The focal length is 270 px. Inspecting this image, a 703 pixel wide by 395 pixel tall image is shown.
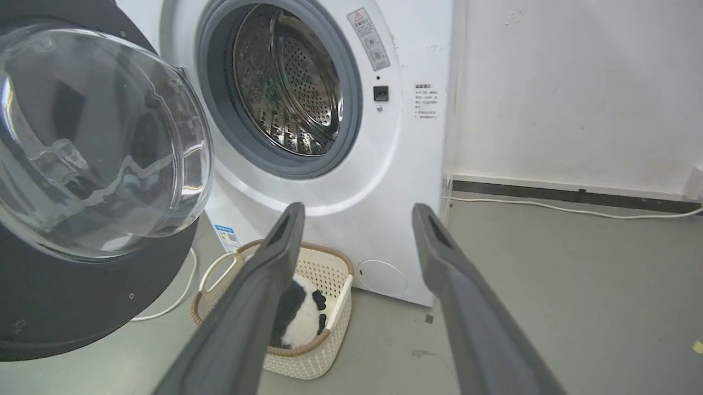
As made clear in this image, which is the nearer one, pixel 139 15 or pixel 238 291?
pixel 238 291

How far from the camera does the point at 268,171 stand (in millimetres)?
586

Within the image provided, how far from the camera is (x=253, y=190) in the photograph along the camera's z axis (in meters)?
0.627

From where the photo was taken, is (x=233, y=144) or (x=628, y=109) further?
(x=628, y=109)

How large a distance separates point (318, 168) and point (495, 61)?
606mm

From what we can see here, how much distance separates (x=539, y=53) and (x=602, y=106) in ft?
0.737

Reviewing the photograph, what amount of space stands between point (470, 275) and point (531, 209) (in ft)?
3.170

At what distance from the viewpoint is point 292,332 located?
0.509 metres

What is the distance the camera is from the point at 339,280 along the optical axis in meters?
0.617

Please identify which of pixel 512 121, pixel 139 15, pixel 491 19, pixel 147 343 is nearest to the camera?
pixel 139 15

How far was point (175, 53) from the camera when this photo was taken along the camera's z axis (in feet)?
1.683

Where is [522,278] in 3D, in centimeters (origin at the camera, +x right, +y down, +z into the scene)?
(42.4, 20.9, 65.4)

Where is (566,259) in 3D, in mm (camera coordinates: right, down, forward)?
(561, 171, 683)

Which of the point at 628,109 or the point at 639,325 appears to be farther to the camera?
the point at 628,109

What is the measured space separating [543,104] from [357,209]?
0.649m

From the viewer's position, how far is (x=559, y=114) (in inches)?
29.48

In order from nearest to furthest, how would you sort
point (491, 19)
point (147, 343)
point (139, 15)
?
point (139, 15) < point (147, 343) < point (491, 19)

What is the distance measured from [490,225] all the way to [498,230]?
3.1 cm

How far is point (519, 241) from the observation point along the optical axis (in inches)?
29.88

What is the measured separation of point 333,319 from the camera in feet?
1.474

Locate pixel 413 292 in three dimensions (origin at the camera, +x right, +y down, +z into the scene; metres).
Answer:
(0.139, 0.213, 0.584)

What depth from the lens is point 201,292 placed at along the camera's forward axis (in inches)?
21.23

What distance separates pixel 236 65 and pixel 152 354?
0.674m
